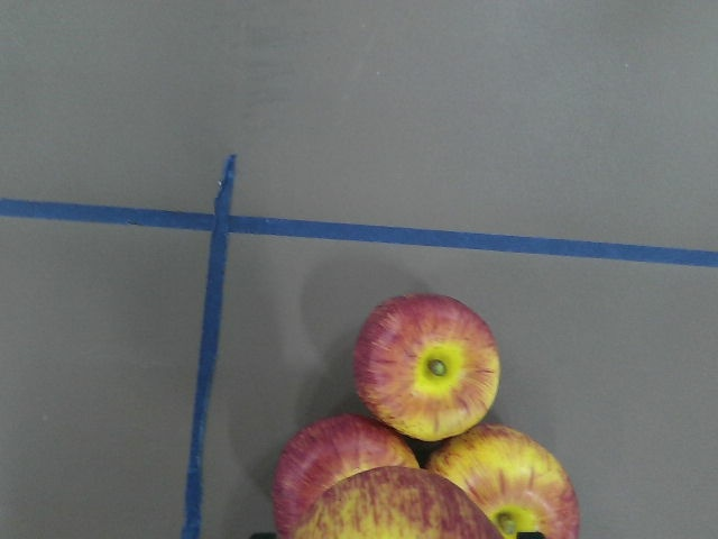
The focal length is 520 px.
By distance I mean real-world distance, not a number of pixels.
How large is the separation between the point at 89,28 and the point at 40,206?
4.18 inches

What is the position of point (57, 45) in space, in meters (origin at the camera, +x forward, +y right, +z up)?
(0.297, -0.172, 0.129)

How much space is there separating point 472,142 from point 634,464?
21.2cm

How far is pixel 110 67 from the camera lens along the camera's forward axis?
0.298 m

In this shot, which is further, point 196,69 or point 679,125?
point 679,125

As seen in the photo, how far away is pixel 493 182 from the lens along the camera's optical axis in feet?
1.022

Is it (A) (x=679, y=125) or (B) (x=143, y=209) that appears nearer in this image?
(B) (x=143, y=209)

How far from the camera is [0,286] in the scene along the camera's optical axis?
0.929 ft

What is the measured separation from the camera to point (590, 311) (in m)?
0.310

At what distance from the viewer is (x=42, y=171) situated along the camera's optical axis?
290mm

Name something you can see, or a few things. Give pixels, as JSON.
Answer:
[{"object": "held apple", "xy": [387, 509]}]

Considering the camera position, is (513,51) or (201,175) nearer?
(201,175)

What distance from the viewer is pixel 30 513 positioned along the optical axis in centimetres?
27.5

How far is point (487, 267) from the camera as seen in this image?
1.006 ft

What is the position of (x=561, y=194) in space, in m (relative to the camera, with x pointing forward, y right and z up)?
(0.314, 0.122, 0.046)

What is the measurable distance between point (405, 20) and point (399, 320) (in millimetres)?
191

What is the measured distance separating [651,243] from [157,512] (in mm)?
324

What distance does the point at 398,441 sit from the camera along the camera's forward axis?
0.247 metres
